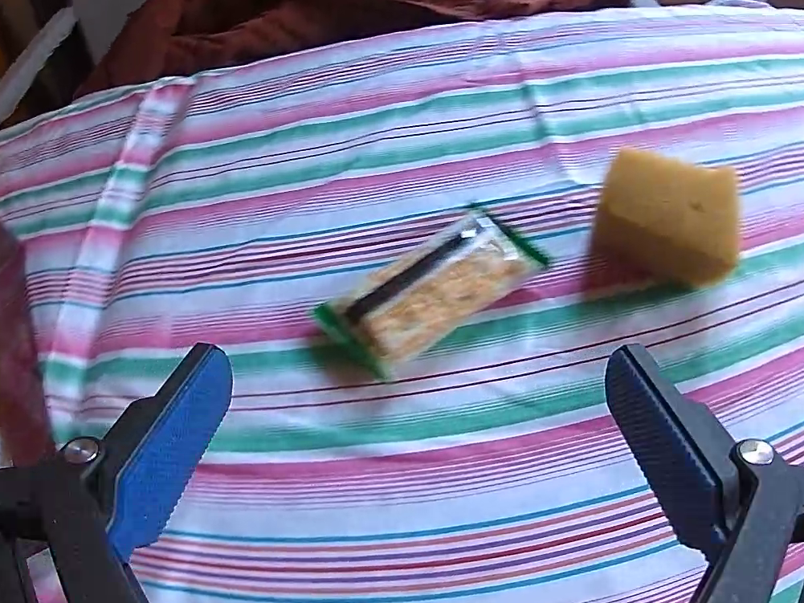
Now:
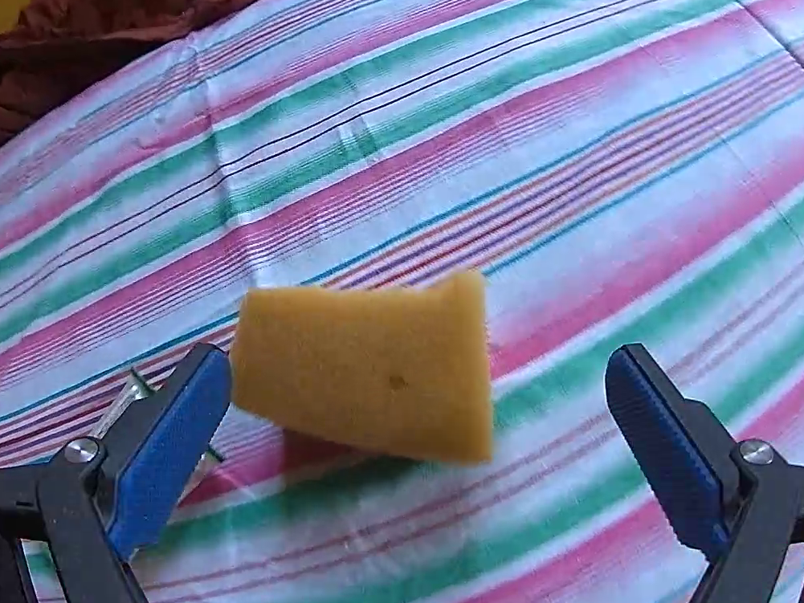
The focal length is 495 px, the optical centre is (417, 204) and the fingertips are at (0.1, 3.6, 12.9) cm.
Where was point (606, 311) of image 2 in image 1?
[779, 237]
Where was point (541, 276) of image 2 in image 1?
[745, 210]
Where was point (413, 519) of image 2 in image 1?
[668, 330]
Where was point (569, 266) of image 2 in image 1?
[759, 209]
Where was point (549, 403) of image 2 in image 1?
[750, 274]
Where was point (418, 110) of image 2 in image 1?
[671, 107]
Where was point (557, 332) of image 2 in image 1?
[753, 239]
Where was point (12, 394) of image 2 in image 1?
[308, 220]
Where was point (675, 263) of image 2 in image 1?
out of view
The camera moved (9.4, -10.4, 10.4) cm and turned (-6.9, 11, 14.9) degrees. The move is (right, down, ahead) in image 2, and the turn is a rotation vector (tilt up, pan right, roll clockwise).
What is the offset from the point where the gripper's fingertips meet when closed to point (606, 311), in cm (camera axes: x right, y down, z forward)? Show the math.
Match in image 1: (779, 237)
Lens distortion: too large to triangulate
Depth ≈ 17.7 cm
Right of the camera ≈ 7.3 cm
Down from the camera ≈ 4.1 cm
From the fingertips = (right, down, depth) - fingertips = (7.3, 4.1, 17.7) - (0.1, 3.6, 12.9) = (7.2, 0.5, 4.8) cm
Would closing now pinch that exact spot? no
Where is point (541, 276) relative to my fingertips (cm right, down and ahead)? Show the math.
Match in image 1: (745, 210)
Lens distortion: too large to triangulate
Depth ≈ 18.9 cm
Right of the camera ≈ 4.9 cm
Down from the camera ≈ 2.8 cm
From the fingertips = (right, down, depth) - fingertips = (4.9, 2.8, 18.9) - (0.1, 3.6, 12.9) = (4.8, -0.8, 6.0) cm
Would closing now pinch that exact spot? no
